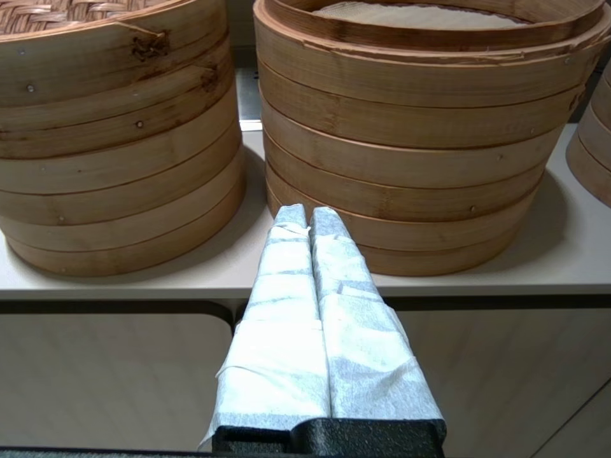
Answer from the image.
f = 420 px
Input: At what distance from the camera does pixel (30, 265) appear in m?
Output: Maybe 0.351 meters.
Input: What depth would a depth sensor at the camera report for pixel (216, 264) in m?
Output: It's 0.355 meters away.
Input: For this image, determine the depth of pixel (192, 205). Measure in m.
Output: Pixel (192, 205) sits about 0.343 meters away.
